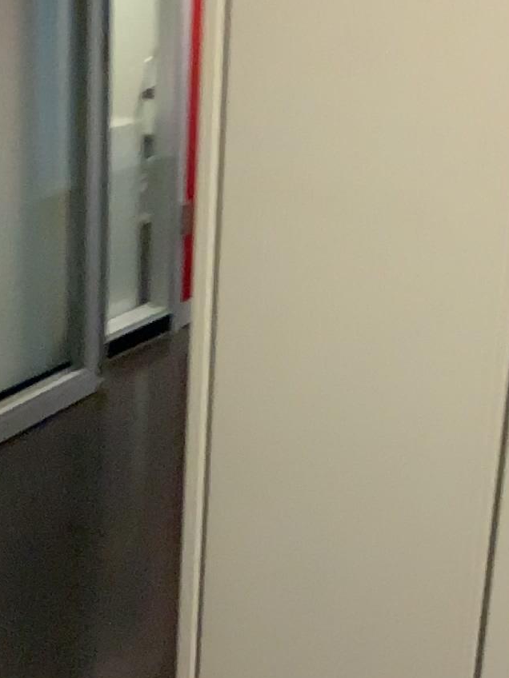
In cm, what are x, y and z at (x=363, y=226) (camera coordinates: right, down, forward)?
(15, -15, 170)

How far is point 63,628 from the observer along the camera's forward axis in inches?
111

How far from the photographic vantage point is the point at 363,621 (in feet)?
6.17

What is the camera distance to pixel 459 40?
1553 mm

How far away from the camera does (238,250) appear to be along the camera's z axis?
1809mm

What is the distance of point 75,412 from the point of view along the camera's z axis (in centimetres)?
388

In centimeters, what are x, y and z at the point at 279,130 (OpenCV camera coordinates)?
(3, -28, 173)

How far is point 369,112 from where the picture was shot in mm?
1651

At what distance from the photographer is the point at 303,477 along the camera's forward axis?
6.12 feet

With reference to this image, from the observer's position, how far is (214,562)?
198 cm

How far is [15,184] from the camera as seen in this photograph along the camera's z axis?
3743 mm

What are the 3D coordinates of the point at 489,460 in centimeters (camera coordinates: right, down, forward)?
(31, 16, 168)
